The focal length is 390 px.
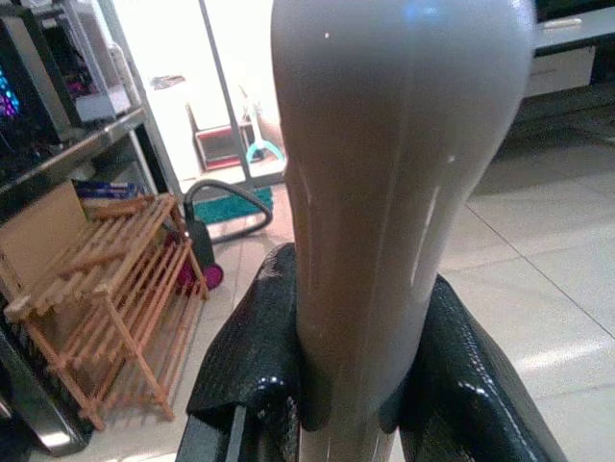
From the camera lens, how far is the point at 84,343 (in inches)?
41.09

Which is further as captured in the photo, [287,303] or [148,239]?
[148,239]

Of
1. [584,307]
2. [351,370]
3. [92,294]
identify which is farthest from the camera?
[584,307]

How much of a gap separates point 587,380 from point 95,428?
128.6 cm

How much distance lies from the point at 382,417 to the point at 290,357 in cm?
2.3

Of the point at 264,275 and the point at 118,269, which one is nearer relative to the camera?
the point at 264,275

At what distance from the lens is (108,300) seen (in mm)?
885

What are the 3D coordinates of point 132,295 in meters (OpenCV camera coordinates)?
(-0.532, 0.194, 1.170)

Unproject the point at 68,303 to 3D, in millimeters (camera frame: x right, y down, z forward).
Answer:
(-562, 169, 911)

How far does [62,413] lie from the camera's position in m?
0.999

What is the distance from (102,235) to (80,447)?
0.573 meters

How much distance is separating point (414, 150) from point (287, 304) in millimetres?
32

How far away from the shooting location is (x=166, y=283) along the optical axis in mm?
1168

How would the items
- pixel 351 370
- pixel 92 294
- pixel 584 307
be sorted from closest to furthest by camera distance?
pixel 351 370
pixel 92 294
pixel 584 307

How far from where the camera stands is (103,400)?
3.705ft

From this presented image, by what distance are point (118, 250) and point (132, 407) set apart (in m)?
0.459

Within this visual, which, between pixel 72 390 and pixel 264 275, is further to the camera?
pixel 72 390

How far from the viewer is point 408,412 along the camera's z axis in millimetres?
67

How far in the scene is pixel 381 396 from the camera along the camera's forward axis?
0.064 m

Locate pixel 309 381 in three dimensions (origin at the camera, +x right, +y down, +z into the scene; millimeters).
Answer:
(0, 25, 65)

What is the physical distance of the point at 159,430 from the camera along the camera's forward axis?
3.404ft

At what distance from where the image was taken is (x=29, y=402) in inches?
37.82
